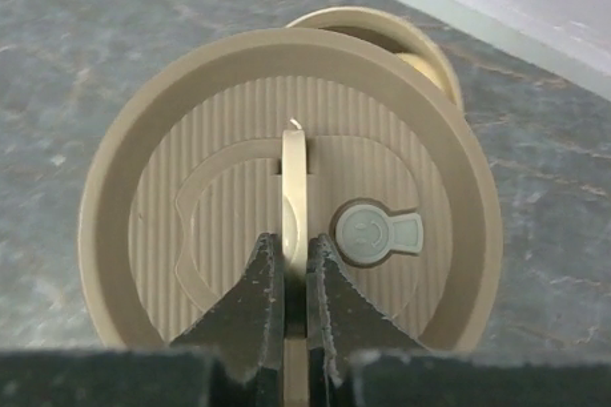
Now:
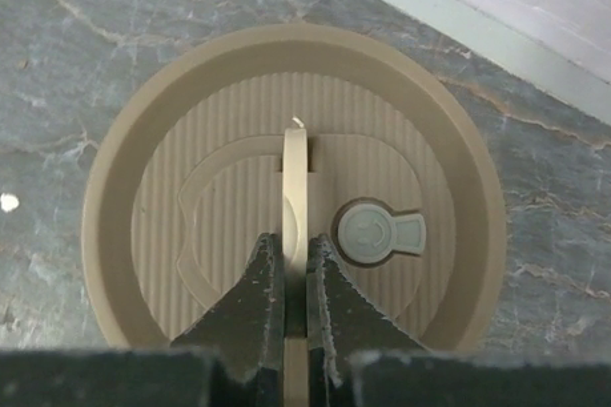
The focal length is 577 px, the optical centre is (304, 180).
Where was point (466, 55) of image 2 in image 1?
[445, 28]
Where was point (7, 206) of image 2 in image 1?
hidden
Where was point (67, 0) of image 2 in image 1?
[177, 3]
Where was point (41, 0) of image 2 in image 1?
[161, 3]
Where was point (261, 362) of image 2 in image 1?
on the gripper
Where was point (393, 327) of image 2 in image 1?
on the gripper
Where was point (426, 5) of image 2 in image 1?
out of view
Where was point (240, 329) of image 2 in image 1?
on the gripper
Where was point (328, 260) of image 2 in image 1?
on the gripper
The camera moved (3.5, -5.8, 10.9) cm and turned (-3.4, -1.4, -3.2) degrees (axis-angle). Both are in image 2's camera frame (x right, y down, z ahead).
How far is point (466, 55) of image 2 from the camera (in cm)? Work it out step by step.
Match in image 1: (445, 28)
Lens distortion: small
With the camera's turn undone = (445, 28) rotated by (3.4, 1.4, 3.2) degrees = (472, -2)
Disparity in y = -2 - 55 = -57 px
Pixels from centre = -2 - 180 = -182 px
Depth = (focal length * move down - pixels from centre * move ahead) / disparity = (577 * (-5.8) - (-182) * 10.9) / (-57) = (-3346.6 - (-1983.8)) / (-57) = -1362.8 / (-57) = 23.9 cm
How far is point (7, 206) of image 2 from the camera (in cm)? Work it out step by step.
Match in image 1: hidden, so can't triangulate
Depth ~ 21.5 cm
